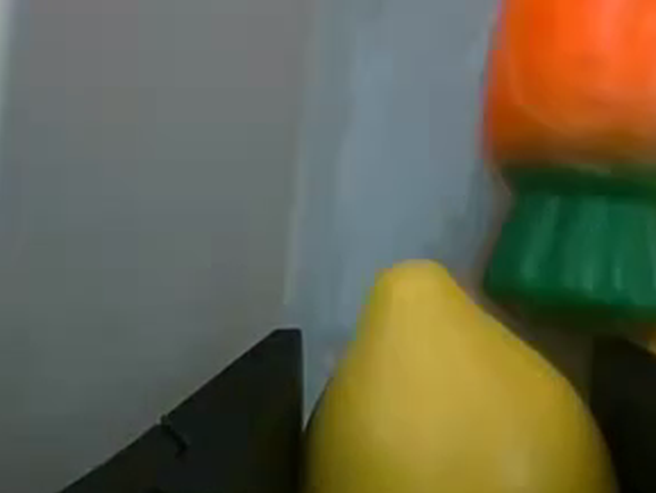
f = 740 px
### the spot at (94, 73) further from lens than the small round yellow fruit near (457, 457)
yes

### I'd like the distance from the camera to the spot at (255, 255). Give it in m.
~0.148 meters

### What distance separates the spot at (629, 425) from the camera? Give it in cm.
~8.8 centimeters

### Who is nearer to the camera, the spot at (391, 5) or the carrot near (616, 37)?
the carrot near (616, 37)

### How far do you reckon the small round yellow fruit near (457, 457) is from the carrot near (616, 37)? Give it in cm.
~5.9 centimeters

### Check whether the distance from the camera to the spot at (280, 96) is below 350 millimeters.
yes

